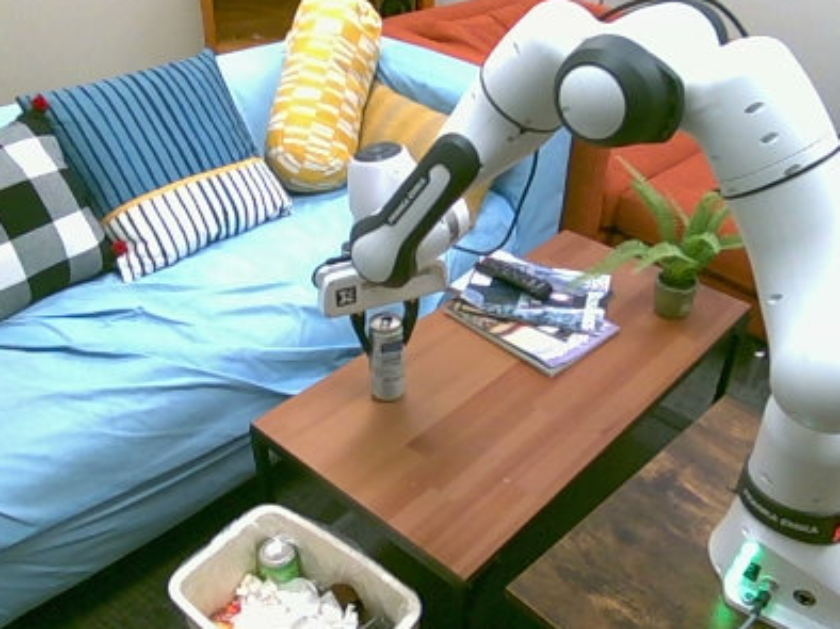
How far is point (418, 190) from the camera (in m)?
0.982
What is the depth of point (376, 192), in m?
1.127
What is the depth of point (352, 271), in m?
1.222
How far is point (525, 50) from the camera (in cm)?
86.8
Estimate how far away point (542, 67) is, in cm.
86.0
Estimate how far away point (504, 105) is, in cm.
90.7
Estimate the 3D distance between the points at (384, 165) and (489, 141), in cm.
21.5
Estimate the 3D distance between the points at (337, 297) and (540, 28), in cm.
52.1
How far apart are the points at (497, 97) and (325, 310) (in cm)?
45.8
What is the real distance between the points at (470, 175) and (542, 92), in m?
0.122
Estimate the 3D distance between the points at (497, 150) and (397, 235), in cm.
16.8
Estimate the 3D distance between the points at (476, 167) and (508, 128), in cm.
5.4
